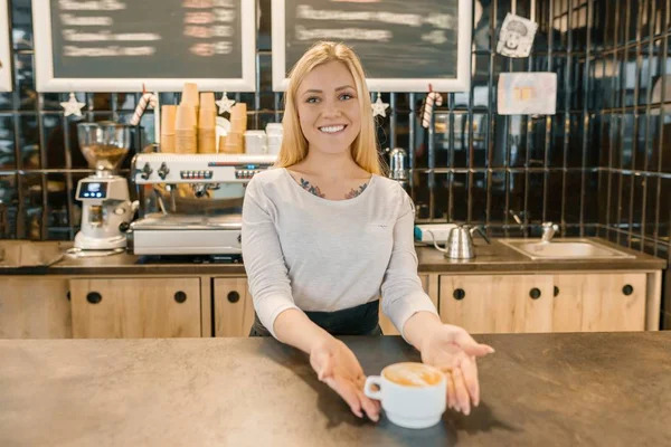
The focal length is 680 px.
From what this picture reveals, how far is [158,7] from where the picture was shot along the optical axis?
3.04 metres

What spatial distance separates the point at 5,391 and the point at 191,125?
1826 millimetres

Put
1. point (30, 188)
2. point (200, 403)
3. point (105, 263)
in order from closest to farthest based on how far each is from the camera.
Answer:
point (200, 403)
point (105, 263)
point (30, 188)

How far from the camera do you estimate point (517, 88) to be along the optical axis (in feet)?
10.5

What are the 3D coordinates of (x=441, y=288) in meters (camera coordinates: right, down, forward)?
(0.42, 0.26, 2.66)

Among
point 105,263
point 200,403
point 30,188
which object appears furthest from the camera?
point 30,188

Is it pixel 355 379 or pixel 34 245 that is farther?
pixel 34 245

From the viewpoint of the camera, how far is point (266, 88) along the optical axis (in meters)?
3.13

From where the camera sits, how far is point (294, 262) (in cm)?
152

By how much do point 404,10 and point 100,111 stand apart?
147 cm

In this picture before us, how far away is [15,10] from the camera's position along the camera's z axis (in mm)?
3025

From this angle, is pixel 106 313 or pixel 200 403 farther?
pixel 106 313

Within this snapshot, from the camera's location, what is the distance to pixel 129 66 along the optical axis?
306 cm

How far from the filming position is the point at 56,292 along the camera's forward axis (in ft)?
8.61

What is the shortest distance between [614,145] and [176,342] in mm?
2447

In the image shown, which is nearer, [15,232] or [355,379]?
[355,379]

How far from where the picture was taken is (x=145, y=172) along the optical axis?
263 cm

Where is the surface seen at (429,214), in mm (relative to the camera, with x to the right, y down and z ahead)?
(458, -46, 3281)

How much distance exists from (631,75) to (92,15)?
2.37m

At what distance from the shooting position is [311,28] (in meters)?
3.08

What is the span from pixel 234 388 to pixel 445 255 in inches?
70.8

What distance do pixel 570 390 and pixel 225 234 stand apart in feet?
5.86

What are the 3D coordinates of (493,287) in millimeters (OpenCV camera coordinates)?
(626, 254, 2676)
